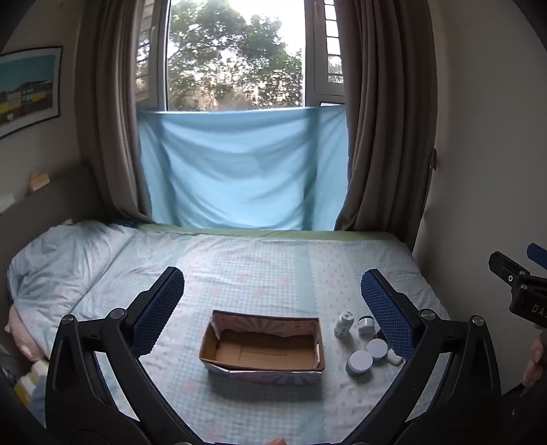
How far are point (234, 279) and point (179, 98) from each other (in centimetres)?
107.0

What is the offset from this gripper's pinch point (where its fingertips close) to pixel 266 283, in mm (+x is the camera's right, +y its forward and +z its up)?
(-28, 651, -252)

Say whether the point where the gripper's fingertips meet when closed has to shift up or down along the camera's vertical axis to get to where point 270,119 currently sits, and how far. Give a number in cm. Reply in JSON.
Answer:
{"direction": "up", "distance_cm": 51.8}

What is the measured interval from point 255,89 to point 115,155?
88.7 centimetres

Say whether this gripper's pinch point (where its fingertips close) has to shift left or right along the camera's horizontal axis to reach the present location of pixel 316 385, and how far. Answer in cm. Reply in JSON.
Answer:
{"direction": "right", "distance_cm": 11.7}

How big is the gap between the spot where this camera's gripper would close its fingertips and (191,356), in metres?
0.60

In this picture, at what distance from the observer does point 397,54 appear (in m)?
0.64

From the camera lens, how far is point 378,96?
2.459 feet

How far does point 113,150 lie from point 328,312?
1326mm

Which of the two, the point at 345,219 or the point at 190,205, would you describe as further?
the point at 190,205

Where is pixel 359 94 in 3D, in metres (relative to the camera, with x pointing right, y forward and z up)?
(0.394, 0.811, 0.532)

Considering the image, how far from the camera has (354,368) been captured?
1.372ft

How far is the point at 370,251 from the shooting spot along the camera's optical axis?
90.8cm

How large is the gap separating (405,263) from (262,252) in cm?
68.2

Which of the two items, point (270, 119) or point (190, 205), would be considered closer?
point (270, 119)

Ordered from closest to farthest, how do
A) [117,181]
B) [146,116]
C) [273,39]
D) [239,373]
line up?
[239,373], [273,39], [117,181], [146,116]

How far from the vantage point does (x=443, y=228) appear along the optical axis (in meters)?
0.79

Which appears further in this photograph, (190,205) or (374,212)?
(190,205)

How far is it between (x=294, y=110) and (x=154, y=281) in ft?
3.53

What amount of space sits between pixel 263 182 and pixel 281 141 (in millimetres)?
259

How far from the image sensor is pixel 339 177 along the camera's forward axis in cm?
118.0

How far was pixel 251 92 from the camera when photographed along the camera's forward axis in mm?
1037

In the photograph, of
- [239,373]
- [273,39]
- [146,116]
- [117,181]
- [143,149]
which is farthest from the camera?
[143,149]

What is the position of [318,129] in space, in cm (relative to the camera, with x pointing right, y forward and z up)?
(24.0, 106.7, 43.5)

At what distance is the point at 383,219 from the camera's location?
42.24 inches

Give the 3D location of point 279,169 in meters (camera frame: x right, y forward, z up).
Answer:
(0.028, 1.182, 0.227)

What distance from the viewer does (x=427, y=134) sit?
0.79 meters
